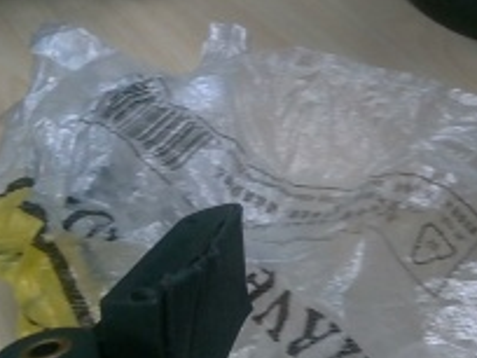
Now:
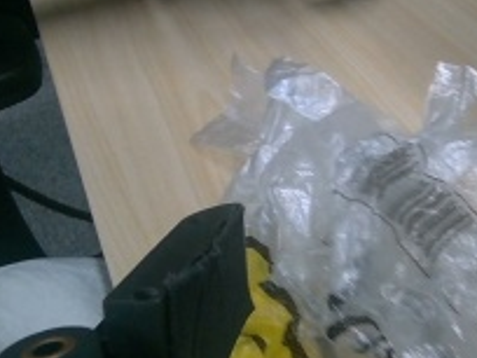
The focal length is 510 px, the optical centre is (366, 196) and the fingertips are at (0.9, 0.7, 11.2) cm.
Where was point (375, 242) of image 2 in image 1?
[111, 153]
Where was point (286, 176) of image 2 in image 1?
[52, 120]
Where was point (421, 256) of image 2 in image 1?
[160, 165]
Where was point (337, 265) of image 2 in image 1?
[74, 174]
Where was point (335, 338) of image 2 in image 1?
[69, 228]
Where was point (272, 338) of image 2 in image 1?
[28, 246]
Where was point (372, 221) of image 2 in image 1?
[109, 137]
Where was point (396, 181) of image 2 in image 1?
[137, 108]
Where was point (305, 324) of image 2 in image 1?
[57, 230]
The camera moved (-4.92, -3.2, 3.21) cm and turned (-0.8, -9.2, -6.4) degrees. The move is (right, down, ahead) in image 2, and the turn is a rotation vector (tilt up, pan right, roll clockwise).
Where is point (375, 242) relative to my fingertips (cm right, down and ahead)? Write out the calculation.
Same point in image 1: (111, 153)
Lens distortion: small
Corrected for the turn = (111, 153) rotated by (0.8, 9.2, 6.4) degrees = (212, 127)
Shift in x = 212 - 375 = -163 px
Pixels from centre = 212 - 366 = -154 px
Depth = (focal length × move right - pixels from centre × move ahead) / shift = (510 × (-4.92) - (-154) × 3.21) / (-163) = (-2509.2 - (-494.34)) / (-163) = -2014.86 / (-163) = 12.4 cm
Right of the camera = (x - centre x) × depth / focal length = (375 - 366) × 12.4 / 510 = 0.2 cm
Down from the camera = (y - centre y) × depth / focal length = (242 - 196) × 12.4 / 510 = 1.1 cm
Offset = (right, down, depth) - fingertips = (0.2, 1.1, 12.4) - (0.9, 0.7, 11.2) = (-0.7, 0.4, 1.2) cm
Between the fingers? maybe
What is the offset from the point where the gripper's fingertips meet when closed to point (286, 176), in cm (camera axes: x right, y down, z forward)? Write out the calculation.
Same point in image 1: (52, 120)
Lens distortion: small
Corrected for the turn = (52, 120) rotated by (0.8, 9.2, 6.4) degrees = (165, 91)
Shift in x = 165 - 286 = -121 px
Pixels from centre = 165 - 366 = -201 px
Depth = (focal length × move right - pixels from centre × move ahead) / shift = (510 × (-4.92) - (-201) × 3.21) / (-121) = (-2509.2 - (-645.21)) / (-121) = -1863.99 / (-121) = 15.4 cm
Right of the camera = (x - centre x) × depth / focal length = (286 - 366) × 15.4 / 510 = -2.4 cm
Down from the camera = (y - centre y) × depth / focal length = (176 - 196) × 15.4 / 510 = -0.6 cm
Offset = (right, down, depth) - fingertips = (-2.4, -0.6, 15.4) - (0.9, 0.7, 11.2) = (-3.3, -1.3, 4.2) cm
Between the fingers? no
